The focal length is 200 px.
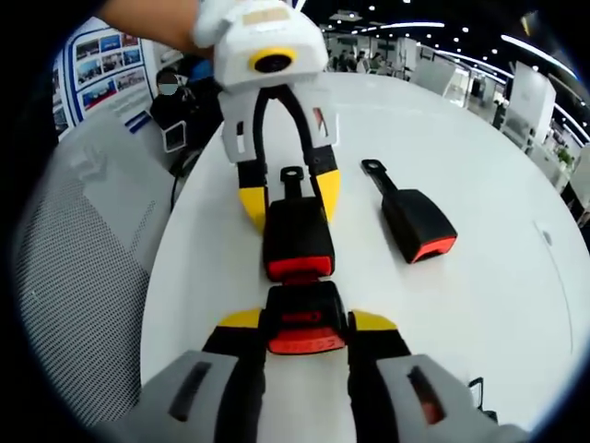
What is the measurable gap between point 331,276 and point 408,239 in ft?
0.226

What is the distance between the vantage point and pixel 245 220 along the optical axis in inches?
7.57

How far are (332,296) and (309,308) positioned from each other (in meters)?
0.017

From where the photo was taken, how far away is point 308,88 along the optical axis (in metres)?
0.128

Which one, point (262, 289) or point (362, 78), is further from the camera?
point (362, 78)

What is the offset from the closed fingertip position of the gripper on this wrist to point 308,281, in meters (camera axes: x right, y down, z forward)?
(0.000, -0.024, 0.001)

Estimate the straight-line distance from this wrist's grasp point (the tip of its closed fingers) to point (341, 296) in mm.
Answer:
28

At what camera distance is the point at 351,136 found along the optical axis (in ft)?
0.998

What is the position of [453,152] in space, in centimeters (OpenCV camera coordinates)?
(29.4, -14.4, 27.8)

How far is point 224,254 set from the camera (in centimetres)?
16.7

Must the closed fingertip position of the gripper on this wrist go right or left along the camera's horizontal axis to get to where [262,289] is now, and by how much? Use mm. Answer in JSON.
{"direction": "left", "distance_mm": 36}

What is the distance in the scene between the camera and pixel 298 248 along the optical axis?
0.130m

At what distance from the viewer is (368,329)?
0.082 metres

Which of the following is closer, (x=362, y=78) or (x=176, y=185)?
(x=176, y=185)

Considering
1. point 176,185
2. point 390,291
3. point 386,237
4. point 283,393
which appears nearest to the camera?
point 283,393

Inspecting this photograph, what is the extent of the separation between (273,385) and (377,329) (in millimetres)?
80

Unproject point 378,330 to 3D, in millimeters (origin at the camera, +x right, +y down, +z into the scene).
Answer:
(36, 50, 79)

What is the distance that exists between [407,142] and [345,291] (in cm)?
29.8

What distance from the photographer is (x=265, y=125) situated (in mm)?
365

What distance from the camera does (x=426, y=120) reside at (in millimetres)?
395

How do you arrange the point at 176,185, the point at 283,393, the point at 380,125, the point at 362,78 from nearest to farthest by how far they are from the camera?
the point at 283,393, the point at 176,185, the point at 380,125, the point at 362,78

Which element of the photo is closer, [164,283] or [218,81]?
[218,81]

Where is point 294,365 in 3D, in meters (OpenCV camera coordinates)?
(-0.006, 0.092, 0.106)

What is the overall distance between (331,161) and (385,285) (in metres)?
0.110

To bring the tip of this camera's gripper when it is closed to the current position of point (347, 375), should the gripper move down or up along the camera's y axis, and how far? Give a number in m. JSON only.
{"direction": "down", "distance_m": 0.036}

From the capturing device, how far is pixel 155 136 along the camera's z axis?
131.1 cm

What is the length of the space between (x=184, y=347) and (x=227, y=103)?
196 mm
